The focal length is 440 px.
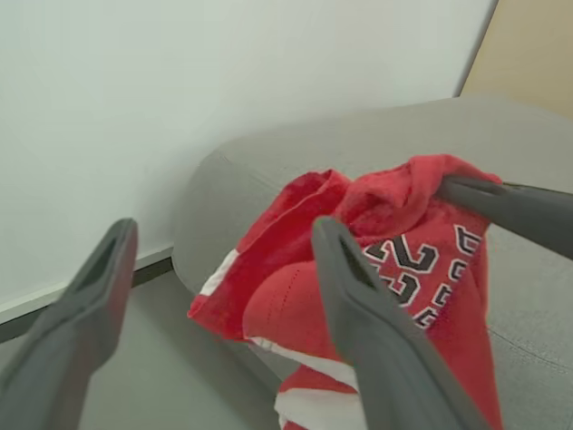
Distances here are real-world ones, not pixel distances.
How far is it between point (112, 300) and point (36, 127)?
55.0 centimetres

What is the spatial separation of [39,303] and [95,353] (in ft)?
2.181

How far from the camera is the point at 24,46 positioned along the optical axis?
482 millimetres

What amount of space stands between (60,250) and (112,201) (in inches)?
4.47

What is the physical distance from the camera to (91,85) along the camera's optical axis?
57.4 cm

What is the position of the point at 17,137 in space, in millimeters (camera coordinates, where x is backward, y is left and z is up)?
(-518, 341, 100)

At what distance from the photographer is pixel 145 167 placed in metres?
0.715

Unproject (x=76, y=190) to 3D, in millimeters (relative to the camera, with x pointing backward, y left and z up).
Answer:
(-625, 314, 38)

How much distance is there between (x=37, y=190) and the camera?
1.876ft

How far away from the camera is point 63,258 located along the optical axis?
2.166ft

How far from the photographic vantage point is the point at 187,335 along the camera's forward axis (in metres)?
0.659

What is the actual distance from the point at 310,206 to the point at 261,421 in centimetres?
44.8

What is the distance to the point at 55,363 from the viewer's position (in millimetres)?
68

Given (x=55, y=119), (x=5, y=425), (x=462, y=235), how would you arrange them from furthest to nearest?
(x=55, y=119)
(x=462, y=235)
(x=5, y=425)

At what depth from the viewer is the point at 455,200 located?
0.664 ft

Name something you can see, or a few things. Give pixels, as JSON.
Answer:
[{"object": "clothing", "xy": [292, 301]}]

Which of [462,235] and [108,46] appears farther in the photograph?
[108,46]

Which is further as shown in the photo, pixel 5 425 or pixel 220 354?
pixel 220 354
